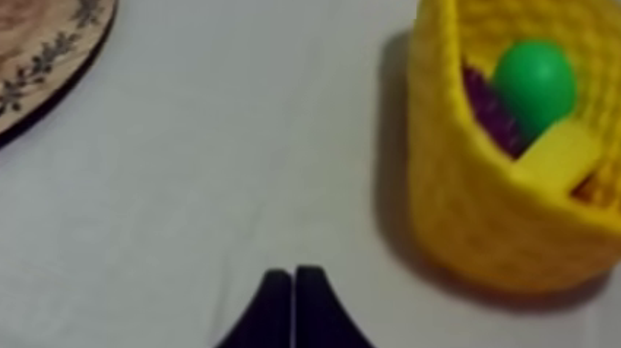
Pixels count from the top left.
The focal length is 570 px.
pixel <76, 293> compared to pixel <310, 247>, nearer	Pixel <76, 293>.
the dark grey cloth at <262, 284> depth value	Not in frame.
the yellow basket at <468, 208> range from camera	255 millimeters.
